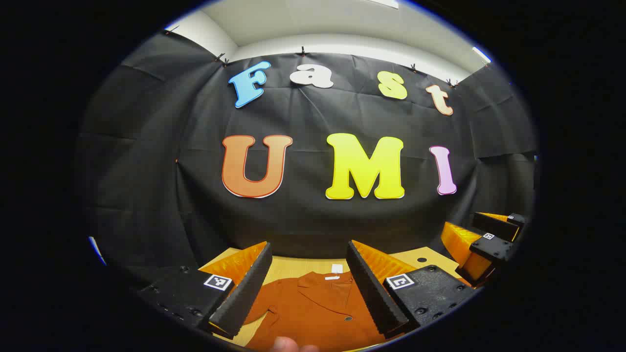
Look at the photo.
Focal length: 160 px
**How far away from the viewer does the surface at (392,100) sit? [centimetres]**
55.7 cm

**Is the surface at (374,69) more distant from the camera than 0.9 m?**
no

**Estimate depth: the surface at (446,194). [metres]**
0.520 m

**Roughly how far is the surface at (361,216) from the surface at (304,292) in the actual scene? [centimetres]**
35.6 cm

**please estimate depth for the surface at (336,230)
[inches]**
21.3 in

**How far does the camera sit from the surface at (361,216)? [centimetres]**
54.0 cm

